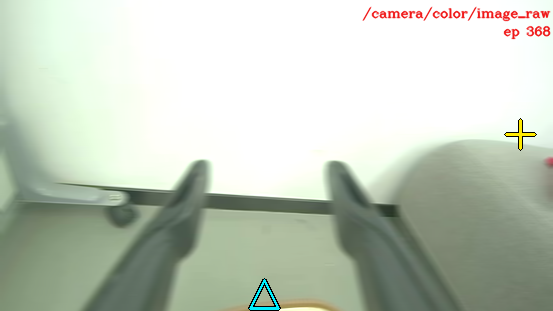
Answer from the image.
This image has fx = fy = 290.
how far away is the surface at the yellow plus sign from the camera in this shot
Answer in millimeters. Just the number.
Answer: 760
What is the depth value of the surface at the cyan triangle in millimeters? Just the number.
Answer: 598
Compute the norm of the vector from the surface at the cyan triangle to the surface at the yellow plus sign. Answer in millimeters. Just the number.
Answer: 774
